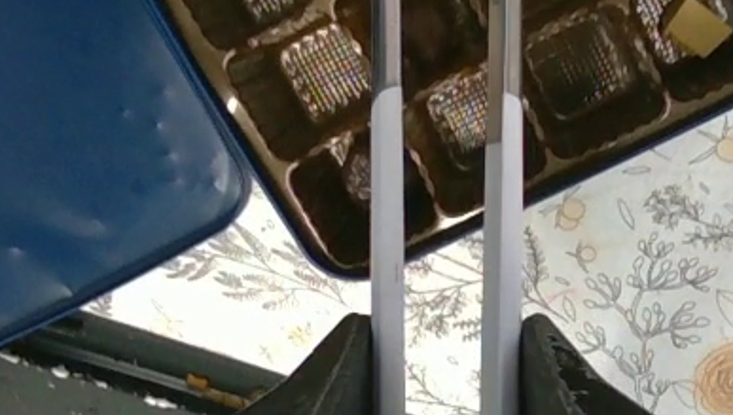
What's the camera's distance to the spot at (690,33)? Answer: 10.9 in.
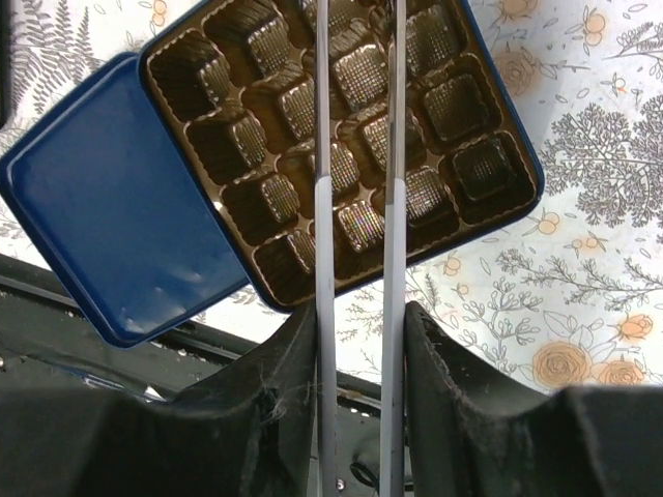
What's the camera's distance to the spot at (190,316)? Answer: 15.0 in.
